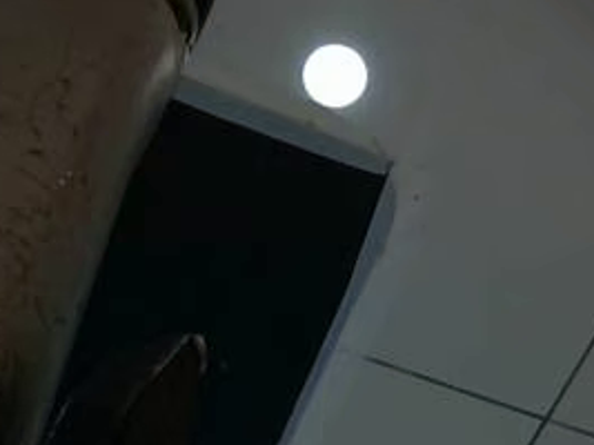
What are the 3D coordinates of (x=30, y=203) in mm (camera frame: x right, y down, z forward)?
(-30, -2, 107)

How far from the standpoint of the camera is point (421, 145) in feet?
1.862

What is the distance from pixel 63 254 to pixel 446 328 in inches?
20.55

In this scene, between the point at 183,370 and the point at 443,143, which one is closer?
the point at 183,370

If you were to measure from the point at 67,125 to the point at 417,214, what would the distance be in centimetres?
47.6

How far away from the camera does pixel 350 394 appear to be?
0.623m

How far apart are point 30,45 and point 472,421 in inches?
22.03

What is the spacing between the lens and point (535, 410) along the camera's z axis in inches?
24.98

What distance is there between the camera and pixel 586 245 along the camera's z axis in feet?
1.946

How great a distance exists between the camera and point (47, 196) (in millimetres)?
110

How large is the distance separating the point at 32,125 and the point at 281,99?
448mm

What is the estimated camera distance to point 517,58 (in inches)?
21.70

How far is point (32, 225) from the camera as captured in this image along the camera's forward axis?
0.106m

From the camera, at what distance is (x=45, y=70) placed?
12.4 centimetres

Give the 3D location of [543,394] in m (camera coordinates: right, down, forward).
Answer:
(0.178, 0.123, 0.630)
